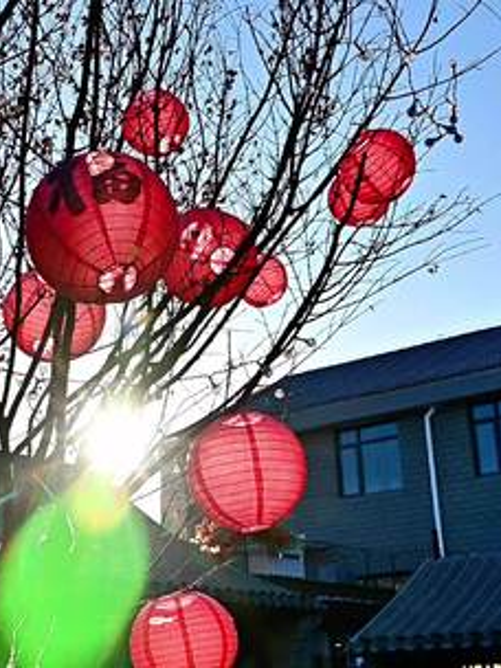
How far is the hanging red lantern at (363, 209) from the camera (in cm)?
471.5
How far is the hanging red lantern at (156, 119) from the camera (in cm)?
471.1
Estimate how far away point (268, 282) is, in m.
4.980
